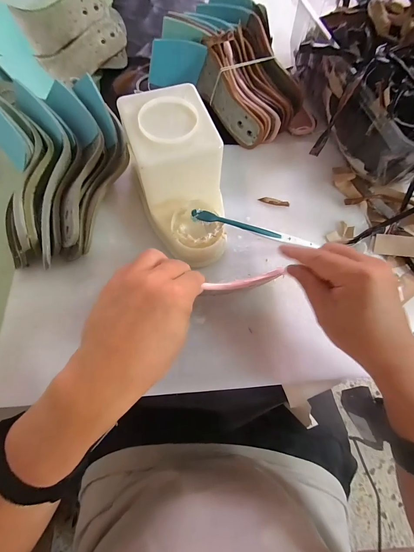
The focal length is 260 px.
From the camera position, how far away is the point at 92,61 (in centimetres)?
44.8

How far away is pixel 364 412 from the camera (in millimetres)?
287

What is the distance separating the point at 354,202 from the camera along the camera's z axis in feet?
1.284

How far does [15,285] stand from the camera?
340 mm

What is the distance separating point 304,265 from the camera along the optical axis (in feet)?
0.843

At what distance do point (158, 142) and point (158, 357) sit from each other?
222 mm

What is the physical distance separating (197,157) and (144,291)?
17.1 cm

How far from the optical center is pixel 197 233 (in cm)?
34.7

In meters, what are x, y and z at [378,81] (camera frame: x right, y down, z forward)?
(0.214, -0.244, 0.322)

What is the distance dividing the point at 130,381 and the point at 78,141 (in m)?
0.327

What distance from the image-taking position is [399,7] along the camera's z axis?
353 mm

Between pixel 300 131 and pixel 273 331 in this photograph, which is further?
pixel 300 131

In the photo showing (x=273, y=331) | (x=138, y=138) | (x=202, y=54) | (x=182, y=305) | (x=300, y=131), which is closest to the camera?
(x=182, y=305)

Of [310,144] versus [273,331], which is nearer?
[273,331]

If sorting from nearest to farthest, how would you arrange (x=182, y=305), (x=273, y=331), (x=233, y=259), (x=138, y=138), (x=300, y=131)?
(x=182, y=305)
(x=138, y=138)
(x=273, y=331)
(x=233, y=259)
(x=300, y=131)

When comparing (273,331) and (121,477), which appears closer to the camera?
(273,331)

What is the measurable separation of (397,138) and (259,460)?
1.546 feet

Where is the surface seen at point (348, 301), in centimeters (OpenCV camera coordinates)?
(12.5, 2.2, 22.6)

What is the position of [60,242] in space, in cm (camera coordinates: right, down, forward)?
(-18.5, -4.3, 32.5)

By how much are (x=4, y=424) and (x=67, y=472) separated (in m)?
0.066

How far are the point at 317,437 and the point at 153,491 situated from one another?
0.897ft

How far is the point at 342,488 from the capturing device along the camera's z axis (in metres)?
0.428

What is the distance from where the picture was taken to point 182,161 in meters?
0.284
